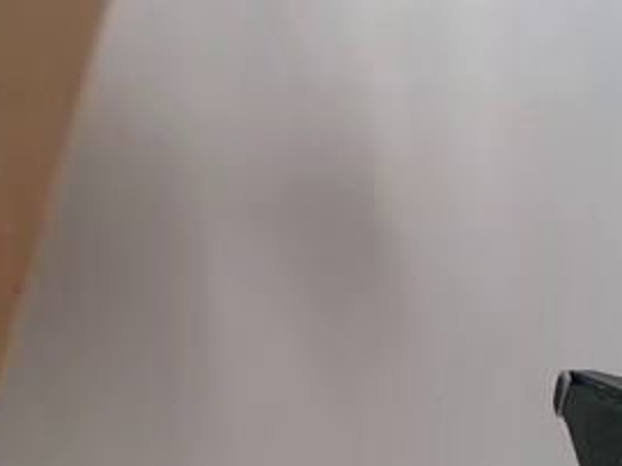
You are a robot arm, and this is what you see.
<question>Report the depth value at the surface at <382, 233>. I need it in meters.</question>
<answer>0.161 m</answer>
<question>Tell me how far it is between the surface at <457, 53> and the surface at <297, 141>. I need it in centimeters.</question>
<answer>3.5 cm</answer>
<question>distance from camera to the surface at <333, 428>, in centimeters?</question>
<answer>14.5 cm</answer>
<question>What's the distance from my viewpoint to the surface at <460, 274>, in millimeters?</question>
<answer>158 mm</answer>
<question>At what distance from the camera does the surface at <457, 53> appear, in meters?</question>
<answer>0.176 m</answer>
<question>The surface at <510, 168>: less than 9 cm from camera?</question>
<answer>No</answer>
